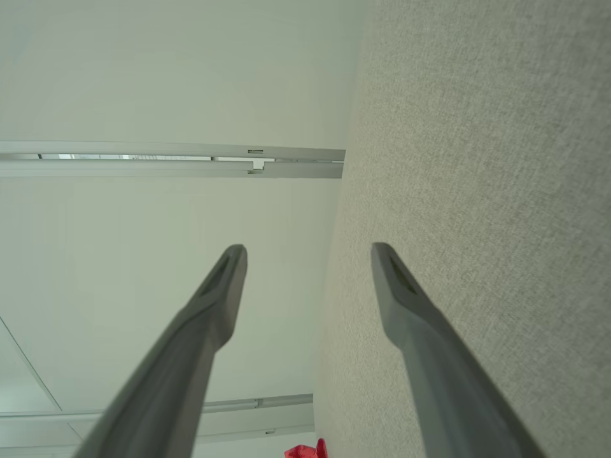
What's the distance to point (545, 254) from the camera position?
About 13 cm from the camera.

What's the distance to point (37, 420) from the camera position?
About 100 cm from the camera.

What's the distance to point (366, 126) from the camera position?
About 32 cm from the camera.

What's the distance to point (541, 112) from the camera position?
About 13 cm from the camera.

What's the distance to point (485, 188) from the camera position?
About 16 cm from the camera.

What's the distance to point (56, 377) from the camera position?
About 91 cm from the camera.

